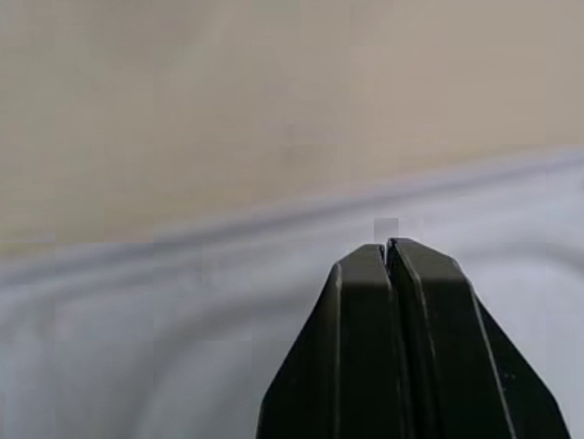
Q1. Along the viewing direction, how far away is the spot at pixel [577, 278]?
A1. 139 millimeters

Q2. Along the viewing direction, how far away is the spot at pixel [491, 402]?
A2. 59 millimeters

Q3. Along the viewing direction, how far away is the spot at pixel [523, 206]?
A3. 151 millimeters

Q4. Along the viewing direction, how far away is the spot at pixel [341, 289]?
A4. 75 millimeters

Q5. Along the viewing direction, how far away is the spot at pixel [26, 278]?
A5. 134 millimeters

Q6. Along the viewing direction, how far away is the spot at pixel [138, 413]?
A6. 116 millimeters

